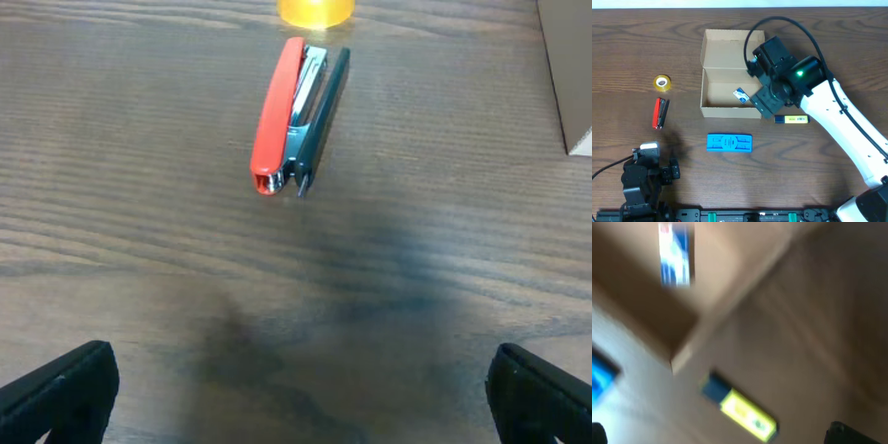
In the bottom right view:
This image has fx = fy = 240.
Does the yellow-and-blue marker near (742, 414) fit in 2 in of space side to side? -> Yes.
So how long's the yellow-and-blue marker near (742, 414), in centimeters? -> 11 cm.
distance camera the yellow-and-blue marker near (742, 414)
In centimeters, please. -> 29 cm.
